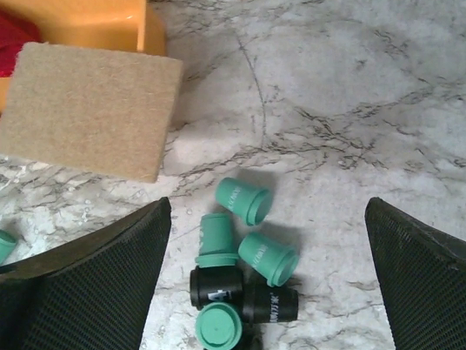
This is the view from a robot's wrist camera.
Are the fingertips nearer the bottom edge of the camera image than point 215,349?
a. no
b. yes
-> a.
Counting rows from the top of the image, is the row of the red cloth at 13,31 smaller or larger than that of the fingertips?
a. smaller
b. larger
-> a.
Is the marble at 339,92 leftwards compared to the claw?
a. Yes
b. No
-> b.
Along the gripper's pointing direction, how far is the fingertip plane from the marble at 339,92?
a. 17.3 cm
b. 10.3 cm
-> a.
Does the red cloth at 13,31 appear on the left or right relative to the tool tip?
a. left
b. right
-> a.
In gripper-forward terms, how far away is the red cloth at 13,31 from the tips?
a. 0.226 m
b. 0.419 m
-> a.
